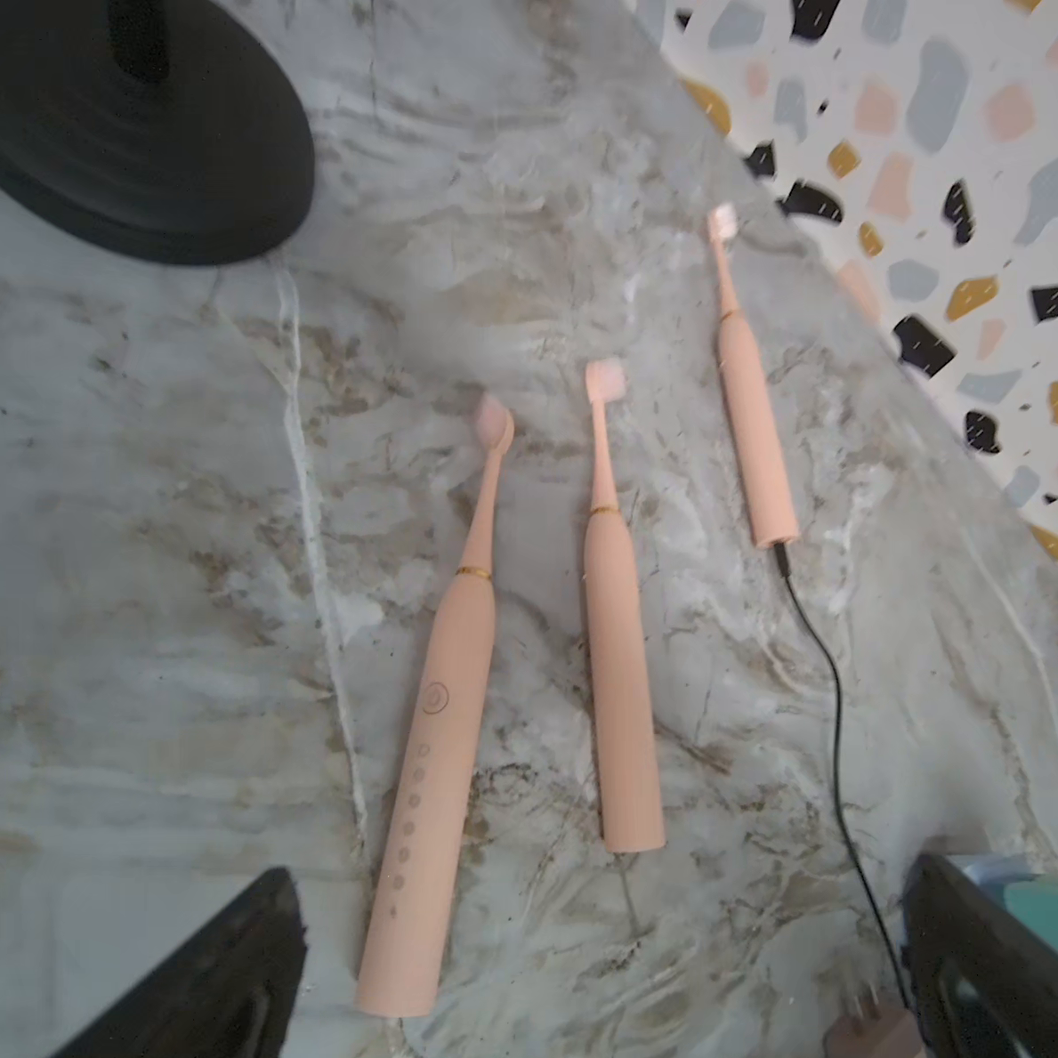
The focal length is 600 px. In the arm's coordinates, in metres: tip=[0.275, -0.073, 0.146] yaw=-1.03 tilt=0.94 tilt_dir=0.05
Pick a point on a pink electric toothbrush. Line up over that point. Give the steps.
Pink electric toothbrush: pixel (423, 847)
Going straight down, the gripper lands at: (386, 834)
Gap right in the picture ≈ 0.010 m
Gap up in the picture ≈ -0.003 m
Picture right, in the arm's axes = (cos(yaw), sin(yaw)) = (cos(-1.03), sin(-1.03)) = (0.515, -0.857)
Picture up, in the arm's axes = (-sin(yaw), cos(yaw)) = (0.857, 0.515)
Move = gap right * picture right + gap up * picture up = 0.010 * (0.515, -0.857) + (-0.003) * (0.857, 0.515) = (0.003, -0.010) m
Goal = tip + move = (0.275, -0.073) + (0.003, -0.010) = (0.278, -0.083) m
Distance to move = sqrt(0.003^2 + (-0.010)^2) = 0.010 m
Lined up to begin with (within 0.02 m)? 0.010 < 0.02, so yes
